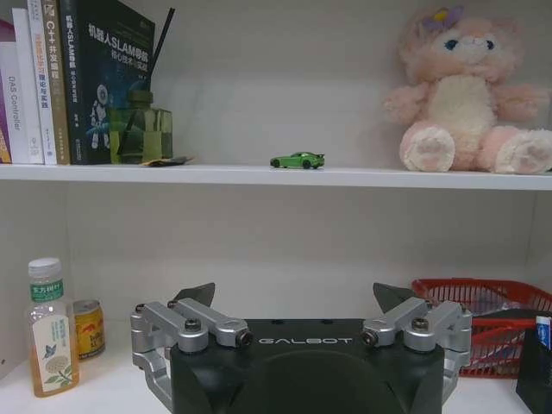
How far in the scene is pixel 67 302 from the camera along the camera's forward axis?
0.528 m

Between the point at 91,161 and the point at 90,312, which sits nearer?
the point at 91,161

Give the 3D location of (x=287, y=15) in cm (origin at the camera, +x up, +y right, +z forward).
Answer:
(36.4, 1.9, 62.9)

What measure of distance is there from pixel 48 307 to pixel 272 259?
39.5 cm

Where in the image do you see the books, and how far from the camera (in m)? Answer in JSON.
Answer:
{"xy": [60, 82], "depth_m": 0.476}

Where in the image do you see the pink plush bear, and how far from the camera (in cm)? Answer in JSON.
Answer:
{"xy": [470, 96], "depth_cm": 53.0}

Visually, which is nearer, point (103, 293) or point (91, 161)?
point (91, 161)

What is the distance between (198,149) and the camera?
67.5cm

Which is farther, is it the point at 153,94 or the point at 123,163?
the point at 153,94

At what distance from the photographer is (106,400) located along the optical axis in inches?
20.00

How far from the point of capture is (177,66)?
648 millimetres

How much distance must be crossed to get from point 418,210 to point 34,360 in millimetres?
710

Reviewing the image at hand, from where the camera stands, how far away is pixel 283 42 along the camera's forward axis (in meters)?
0.638

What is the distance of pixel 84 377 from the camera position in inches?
22.02

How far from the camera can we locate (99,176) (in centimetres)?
44.5

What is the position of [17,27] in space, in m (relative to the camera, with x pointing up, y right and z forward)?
(0.253, -0.356, 0.464)

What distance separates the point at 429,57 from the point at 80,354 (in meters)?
0.782

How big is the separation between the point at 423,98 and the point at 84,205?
2.213 ft

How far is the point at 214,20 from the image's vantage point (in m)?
0.632
